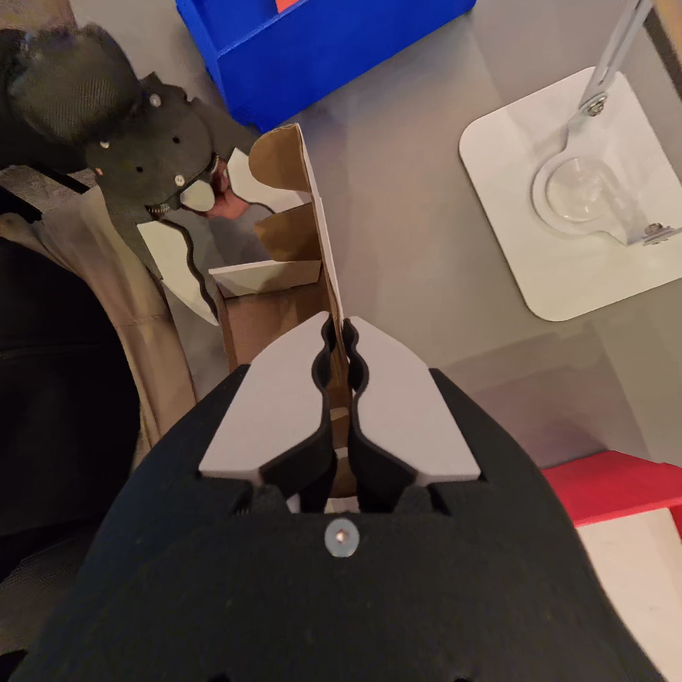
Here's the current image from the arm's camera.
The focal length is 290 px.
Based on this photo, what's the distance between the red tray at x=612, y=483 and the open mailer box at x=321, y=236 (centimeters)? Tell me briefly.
Estimated: 28.1 cm.
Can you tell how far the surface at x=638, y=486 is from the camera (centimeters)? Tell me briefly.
It's about 20.5 cm away.
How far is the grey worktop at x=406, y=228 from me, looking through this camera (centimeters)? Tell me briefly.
It's about 31.0 cm away.
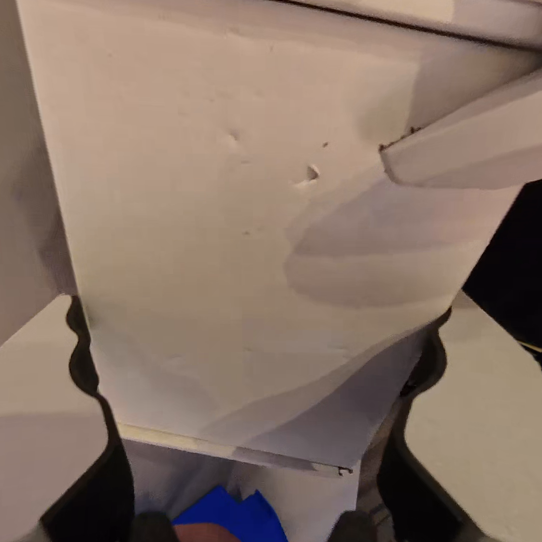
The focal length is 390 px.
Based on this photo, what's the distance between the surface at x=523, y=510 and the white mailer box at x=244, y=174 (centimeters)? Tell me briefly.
Estimated: 7.9 cm.
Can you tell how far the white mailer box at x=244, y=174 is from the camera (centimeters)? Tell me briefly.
It's about 8.8 cm away.
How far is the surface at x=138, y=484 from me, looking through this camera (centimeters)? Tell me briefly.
It's about 23.6 cm away.
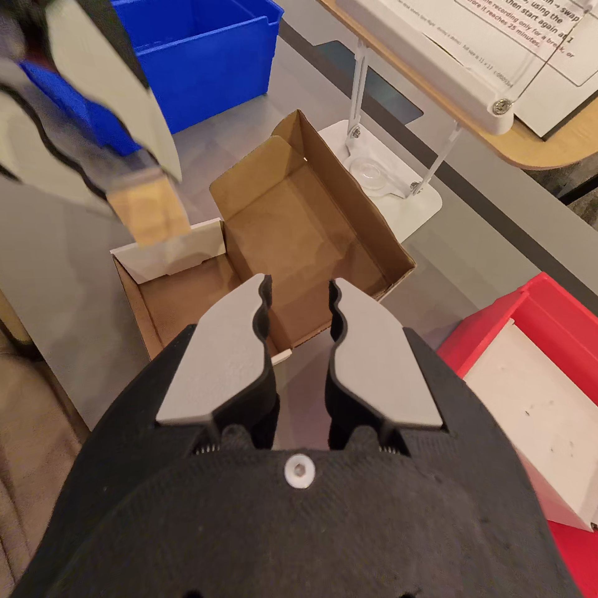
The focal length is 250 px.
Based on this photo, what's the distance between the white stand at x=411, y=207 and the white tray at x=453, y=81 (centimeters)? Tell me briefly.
Estimated: 18.6 cm.
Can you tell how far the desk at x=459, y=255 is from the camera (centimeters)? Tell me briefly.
It's about 37.3 cm away.
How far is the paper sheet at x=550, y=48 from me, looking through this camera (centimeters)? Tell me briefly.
It's about 19.3 cm away.
